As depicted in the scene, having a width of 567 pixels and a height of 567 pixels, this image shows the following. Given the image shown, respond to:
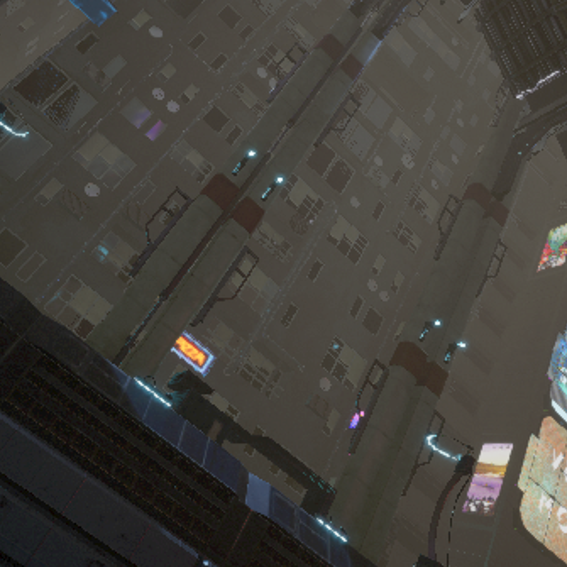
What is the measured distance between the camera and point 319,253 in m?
28.4

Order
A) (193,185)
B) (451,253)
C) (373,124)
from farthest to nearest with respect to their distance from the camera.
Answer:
(373,124) > (193,185) > (451,253)

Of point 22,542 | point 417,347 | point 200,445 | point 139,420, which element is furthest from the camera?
point 417,347

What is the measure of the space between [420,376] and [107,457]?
1338 cm

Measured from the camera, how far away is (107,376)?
11.0 metres

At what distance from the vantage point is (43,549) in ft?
29.0

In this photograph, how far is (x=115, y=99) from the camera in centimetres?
2414

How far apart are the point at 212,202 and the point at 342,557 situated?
1077 cm

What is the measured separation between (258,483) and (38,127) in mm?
16073

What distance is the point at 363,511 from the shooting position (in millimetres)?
18329

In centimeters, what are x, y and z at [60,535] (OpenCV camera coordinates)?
(-389, 436, 902)

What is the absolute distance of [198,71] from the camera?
27.2 m

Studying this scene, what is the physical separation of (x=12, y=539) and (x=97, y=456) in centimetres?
212

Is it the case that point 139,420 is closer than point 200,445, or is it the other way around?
point 139,420

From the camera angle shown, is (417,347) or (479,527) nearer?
(417,347)

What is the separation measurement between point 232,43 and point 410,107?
14307 millimetres

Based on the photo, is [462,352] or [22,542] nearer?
[22,542]

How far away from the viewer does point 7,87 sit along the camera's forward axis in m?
19.8

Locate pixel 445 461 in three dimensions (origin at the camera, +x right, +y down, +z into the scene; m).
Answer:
(8.94, 10.03, 32.14)

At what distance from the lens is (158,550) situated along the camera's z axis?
985 centimetres

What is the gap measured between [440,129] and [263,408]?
22476 millimetres

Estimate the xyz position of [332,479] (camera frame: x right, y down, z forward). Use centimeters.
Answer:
(202, 872, 2465)

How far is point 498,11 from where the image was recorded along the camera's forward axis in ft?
78.8
